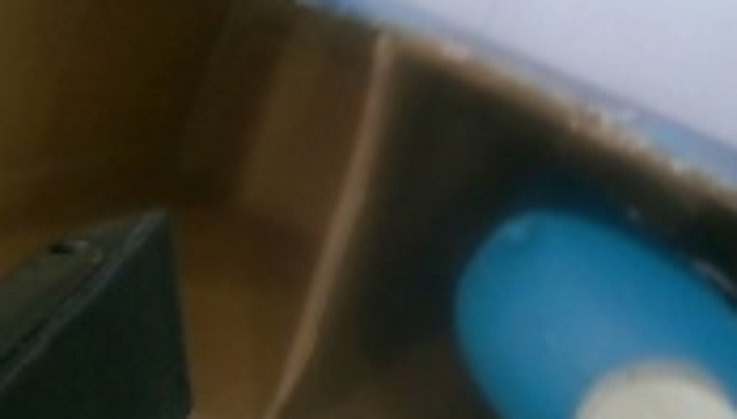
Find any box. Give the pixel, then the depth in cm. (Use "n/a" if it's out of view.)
(290,171), 37 cm
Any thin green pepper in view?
no
